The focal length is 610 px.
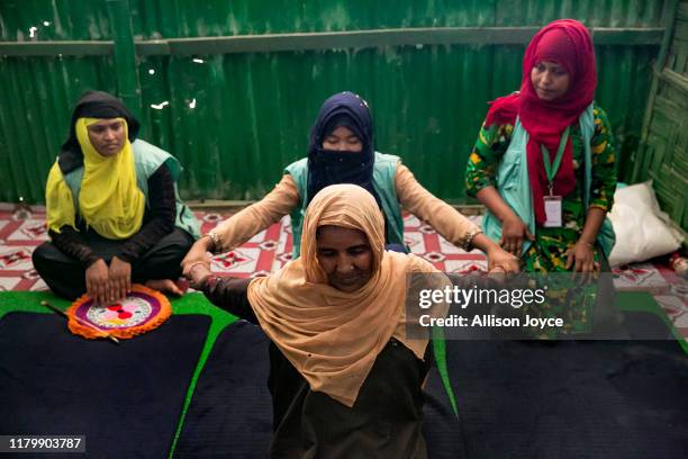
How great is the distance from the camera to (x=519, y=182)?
108 inches

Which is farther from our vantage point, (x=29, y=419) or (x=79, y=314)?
(x=79, y=314)

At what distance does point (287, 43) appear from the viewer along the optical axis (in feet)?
13.2

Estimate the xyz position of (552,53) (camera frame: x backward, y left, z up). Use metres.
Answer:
(-2.47, -0.84, 0.71)

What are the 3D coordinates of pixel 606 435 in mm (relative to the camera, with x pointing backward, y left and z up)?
(-2332, -998, -784)

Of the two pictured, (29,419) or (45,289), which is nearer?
(29,419)

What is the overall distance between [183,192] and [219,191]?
27cm

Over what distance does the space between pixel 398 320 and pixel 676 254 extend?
2482mm

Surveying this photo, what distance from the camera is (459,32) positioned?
3938mm

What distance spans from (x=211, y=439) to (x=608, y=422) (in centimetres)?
154

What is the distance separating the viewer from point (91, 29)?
13.4ft

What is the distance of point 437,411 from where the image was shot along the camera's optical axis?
94.6 inches

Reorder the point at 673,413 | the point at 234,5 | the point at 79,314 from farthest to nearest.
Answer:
the point at 234,5 > the point at 79,314 > the point at 673,413

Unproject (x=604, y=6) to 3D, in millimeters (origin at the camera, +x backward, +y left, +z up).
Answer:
(-3873, -1643, 1408)

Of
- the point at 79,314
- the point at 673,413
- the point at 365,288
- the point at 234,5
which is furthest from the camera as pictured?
the point at 234,5

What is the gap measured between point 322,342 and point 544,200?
54.8 inches

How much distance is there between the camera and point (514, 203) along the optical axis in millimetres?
2773

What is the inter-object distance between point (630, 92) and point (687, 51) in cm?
48

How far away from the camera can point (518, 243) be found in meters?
2.74

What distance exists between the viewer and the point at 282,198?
105 inches

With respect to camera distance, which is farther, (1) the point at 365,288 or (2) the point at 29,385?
(2) the point at 29,385

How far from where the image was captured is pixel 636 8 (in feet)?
12.7

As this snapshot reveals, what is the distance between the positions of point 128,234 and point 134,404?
109 centimetres
